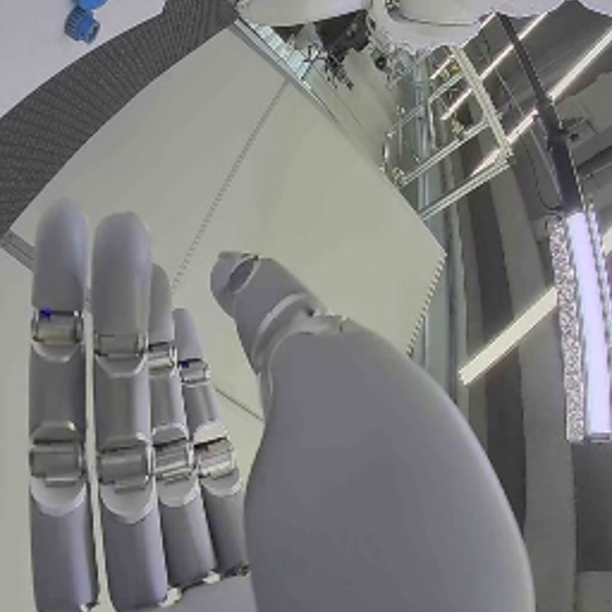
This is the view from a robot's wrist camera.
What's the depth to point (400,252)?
Roughly 141.7 cm.
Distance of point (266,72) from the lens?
Roughly 119.7 cm.
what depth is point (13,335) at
Roughly 79.3 cm.
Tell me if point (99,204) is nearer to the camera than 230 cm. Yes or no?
Yes.
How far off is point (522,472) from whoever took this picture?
Roughly 194.0 cm.
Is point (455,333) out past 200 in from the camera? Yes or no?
No.
